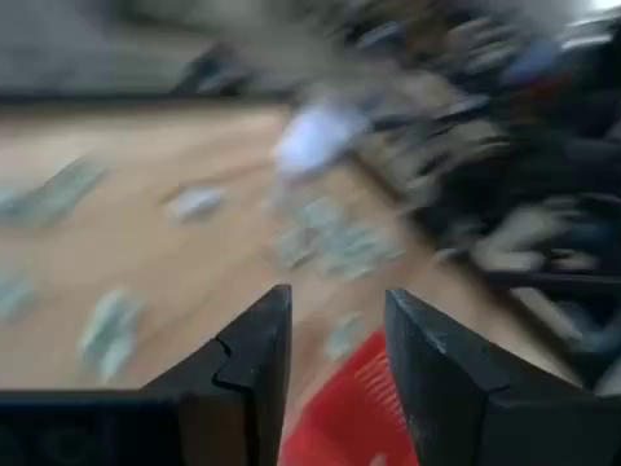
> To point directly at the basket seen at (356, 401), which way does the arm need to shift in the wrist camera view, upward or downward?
down
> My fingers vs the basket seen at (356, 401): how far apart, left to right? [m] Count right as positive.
0.031
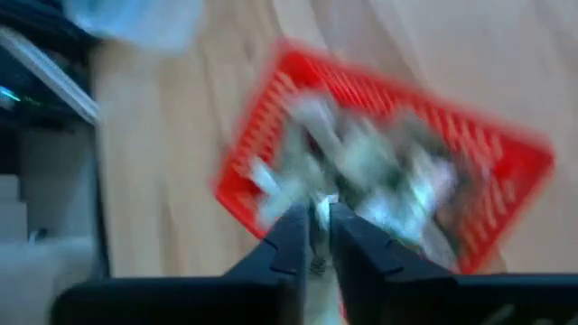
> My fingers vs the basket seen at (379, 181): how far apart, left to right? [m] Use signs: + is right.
0.038
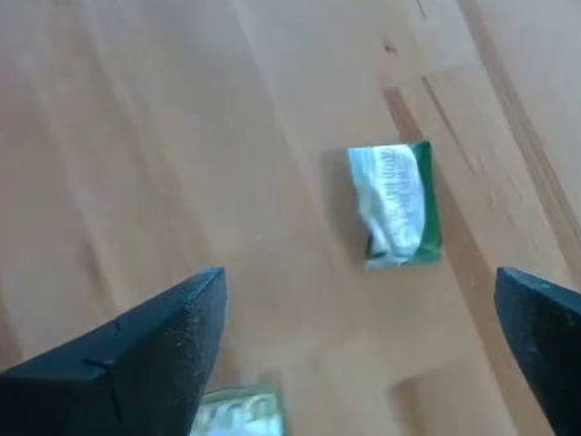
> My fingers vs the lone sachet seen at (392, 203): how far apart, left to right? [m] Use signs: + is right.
0.016
